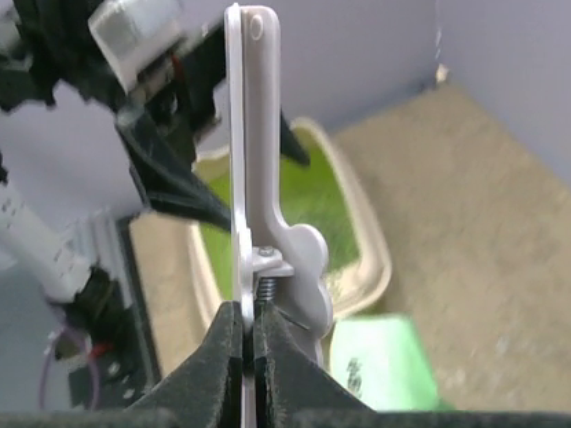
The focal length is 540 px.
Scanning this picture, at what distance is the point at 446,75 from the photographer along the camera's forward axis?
1148 millimetres

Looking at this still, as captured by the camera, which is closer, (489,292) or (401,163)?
(489,292)

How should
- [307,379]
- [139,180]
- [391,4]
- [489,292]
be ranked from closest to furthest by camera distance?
[307,379] → [139,180] → [489,292] → [391,4]

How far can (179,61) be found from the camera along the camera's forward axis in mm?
371

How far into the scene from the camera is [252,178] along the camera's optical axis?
0.487 ft

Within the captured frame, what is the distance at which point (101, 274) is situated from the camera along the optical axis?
0.805 meters

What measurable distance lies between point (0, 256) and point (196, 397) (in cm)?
113.0

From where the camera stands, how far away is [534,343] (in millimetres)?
728

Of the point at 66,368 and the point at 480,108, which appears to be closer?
the point at 66,368

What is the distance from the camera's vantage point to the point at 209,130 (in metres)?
0.447

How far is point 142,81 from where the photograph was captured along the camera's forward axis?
0.365 metres

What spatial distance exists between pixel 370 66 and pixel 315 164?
10.38 inches

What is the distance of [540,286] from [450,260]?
0.422 ft

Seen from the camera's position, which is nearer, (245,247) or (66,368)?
(245,247)

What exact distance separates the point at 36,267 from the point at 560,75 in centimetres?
79.4

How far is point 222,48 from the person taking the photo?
0.398 metres

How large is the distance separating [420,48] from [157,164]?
0.888 m

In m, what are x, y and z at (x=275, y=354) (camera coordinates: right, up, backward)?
(-0.002, -0.027, -0.101)

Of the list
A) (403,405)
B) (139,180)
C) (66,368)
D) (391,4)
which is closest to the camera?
(139,180)

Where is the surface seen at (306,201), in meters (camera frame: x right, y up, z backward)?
(0.036, 0.021, -0.983)

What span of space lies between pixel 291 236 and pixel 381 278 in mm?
615

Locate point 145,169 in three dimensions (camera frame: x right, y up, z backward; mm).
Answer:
(-99, 31, -379)

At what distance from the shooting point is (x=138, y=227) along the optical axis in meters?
1.048
